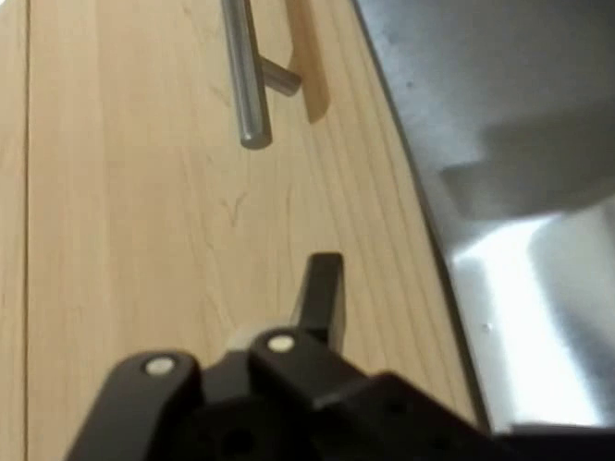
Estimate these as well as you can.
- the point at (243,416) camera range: 11.5 centimetres
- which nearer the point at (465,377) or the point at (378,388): the point at (378,388)
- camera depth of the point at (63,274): 37.2 centimetres
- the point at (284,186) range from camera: 27.2 centimetres
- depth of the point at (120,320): 32.8 centimetres
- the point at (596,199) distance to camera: 18.2 centimetres
